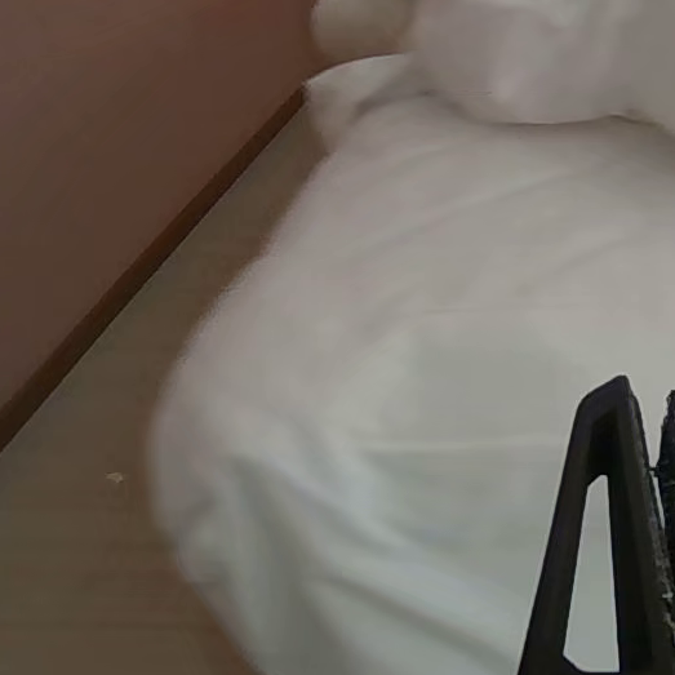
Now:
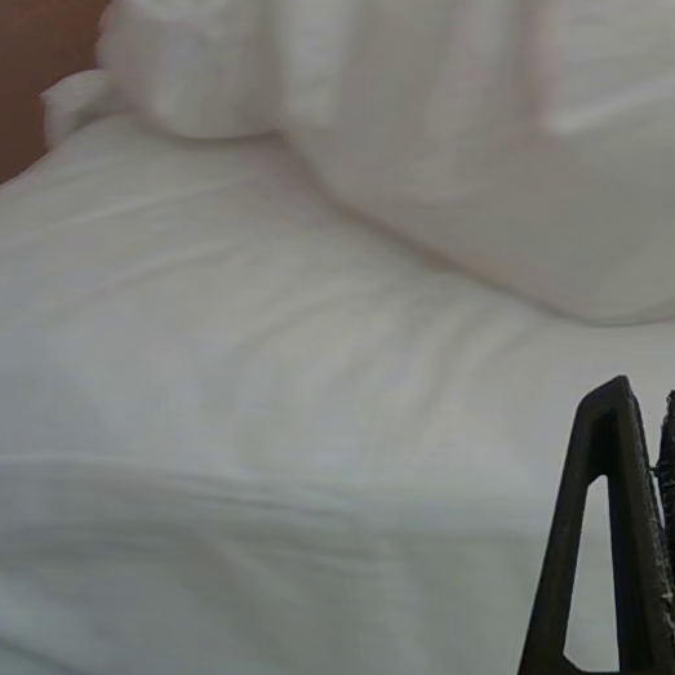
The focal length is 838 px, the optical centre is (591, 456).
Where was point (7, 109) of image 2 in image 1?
[133, 102]
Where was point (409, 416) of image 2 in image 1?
out of view
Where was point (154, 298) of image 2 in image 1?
[600, 281]
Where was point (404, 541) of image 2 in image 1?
out of view
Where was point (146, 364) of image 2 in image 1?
[630, 347]
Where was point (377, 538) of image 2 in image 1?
out of view
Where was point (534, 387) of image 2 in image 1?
out of view
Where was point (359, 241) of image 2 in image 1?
out of view
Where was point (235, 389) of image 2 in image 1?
out of view
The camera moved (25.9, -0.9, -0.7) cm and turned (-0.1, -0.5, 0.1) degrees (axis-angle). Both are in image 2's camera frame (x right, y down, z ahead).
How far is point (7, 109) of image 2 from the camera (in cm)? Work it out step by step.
Same point in image 1: (133, 102)
Lens distortion: small
Without the rotation = (133, 102) rotated by (0.1, 0.5, -0.1) degrees = (142, 103)
Disparity in x = 142 − 7 = 135 px
Pixels from centre = 142 − 591 = -449 px
Depth = (focal length × move right − pixels from centre × move ahead) ÷ disparity = (838 × 25.9 − (-449) × (-0.7)) ÷ 135 = (21704.2 − 314.3) ÷ 135 = 21389.9 ÷ 135 = 158.4 cm
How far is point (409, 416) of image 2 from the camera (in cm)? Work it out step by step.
Same point in image 1: out of view, so can't triangulate
Depth ≈ 41.6 cm
